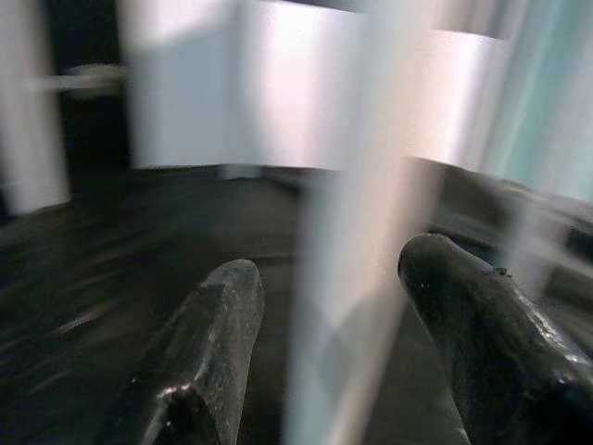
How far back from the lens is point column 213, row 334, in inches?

2.6 inches.

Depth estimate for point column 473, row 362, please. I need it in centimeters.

6.8 centimeters.

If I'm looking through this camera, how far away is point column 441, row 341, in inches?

3.2 inches.

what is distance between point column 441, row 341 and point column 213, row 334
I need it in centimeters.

4.8 centimeters.

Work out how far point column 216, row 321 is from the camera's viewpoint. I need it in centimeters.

7.0 centimeters.

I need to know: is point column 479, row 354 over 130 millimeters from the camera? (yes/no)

No.

